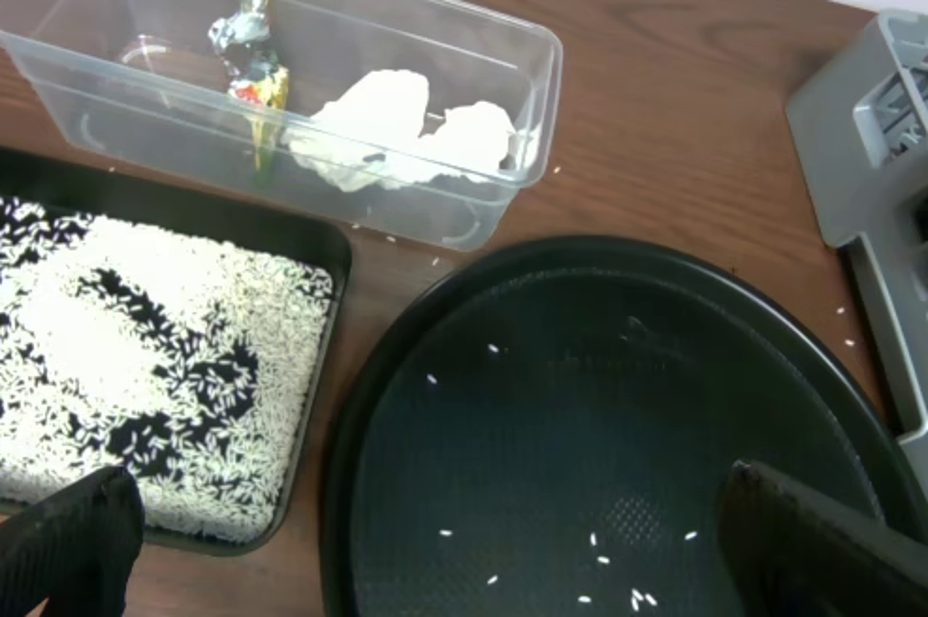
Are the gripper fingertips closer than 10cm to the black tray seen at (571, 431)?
nope
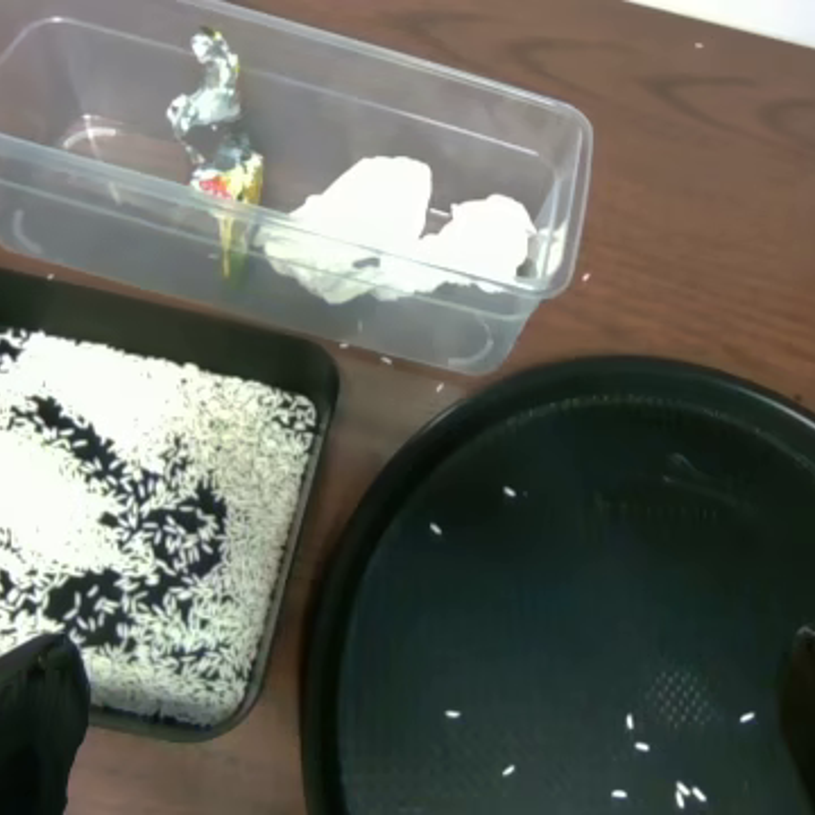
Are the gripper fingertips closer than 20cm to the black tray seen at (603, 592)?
nope
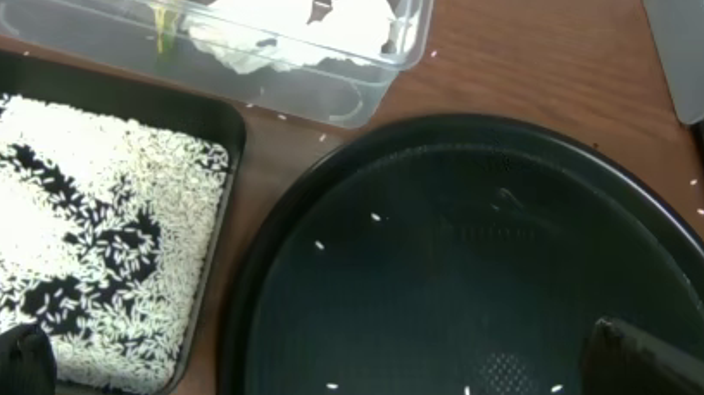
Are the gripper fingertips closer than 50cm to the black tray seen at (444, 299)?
yep
